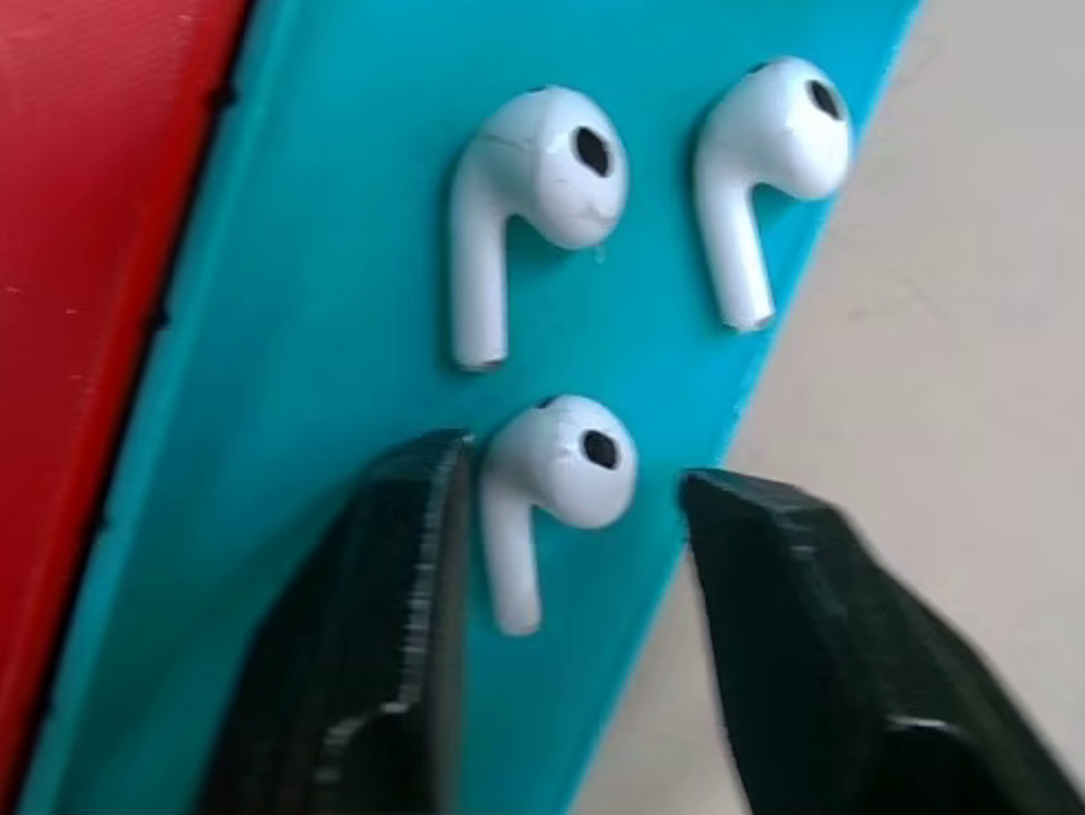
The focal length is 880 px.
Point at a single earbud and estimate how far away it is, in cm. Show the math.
Location: (564, 480)
Endpoints: (487, 569), (606, 412)
Span in pixels = sqrt((606 - 487)^2 + (569 - 412)^2) = 197 px
True span ≈ 2.4 cm
Distance = focal length * true span / span in pixels = 880 * 2.4 / 197 = 10.7 cm
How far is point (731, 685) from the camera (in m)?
0.086
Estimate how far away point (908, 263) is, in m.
0.126
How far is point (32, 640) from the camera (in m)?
0.078
